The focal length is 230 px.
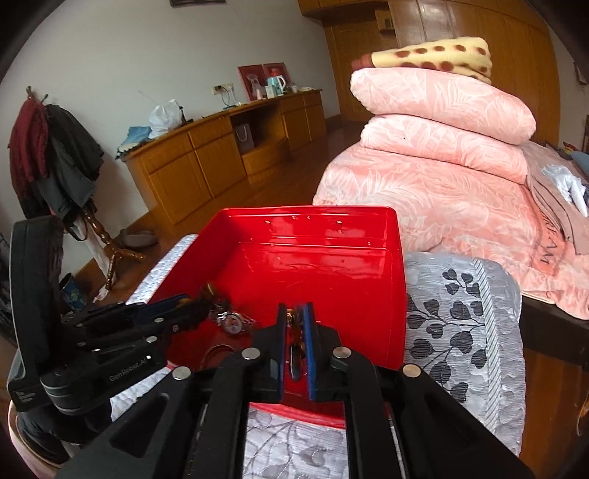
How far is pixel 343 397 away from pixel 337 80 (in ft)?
14.04

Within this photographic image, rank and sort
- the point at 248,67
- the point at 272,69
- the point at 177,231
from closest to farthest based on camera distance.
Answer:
the point at 177,231 < the point at 248,67 < the point at 272,69

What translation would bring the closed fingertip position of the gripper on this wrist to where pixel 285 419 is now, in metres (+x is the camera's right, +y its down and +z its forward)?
(-0.009, 0.112, 0.031)

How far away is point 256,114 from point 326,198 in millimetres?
1741

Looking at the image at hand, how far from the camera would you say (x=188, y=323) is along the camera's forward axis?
15.1 centimetres

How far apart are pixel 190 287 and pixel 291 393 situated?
7.10 inches

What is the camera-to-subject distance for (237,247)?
354mm

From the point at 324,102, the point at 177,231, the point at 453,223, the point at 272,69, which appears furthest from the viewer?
the point at 324,102

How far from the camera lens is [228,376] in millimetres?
66

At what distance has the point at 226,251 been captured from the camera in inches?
13.16

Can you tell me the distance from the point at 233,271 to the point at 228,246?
0.04m

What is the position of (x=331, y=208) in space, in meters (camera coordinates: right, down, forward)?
(0.047, -0.054, 0.277)

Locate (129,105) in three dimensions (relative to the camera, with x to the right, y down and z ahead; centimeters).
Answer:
(-130.8, -116.0, 114.8)

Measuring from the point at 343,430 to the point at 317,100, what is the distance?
286.6 cm

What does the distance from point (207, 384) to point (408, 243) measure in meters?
0.61

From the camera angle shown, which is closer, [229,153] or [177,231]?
[177,231]

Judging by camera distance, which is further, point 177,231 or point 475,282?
point 177,231

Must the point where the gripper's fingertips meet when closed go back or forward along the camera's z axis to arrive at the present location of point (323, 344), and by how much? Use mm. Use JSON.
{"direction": "back", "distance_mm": 40}

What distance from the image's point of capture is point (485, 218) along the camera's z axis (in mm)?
415

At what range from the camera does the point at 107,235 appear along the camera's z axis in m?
1.14

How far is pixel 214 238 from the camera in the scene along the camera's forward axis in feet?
1.02

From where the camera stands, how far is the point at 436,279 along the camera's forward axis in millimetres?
237

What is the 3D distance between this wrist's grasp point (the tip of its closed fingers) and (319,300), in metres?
0.13

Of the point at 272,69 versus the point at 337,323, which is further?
the point at 272,69

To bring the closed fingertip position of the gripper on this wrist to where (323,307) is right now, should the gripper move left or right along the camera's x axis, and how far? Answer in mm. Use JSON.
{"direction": "right", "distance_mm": 32}

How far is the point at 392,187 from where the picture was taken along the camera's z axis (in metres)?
0.56

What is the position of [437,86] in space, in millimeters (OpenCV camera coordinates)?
(425, -491, 435)
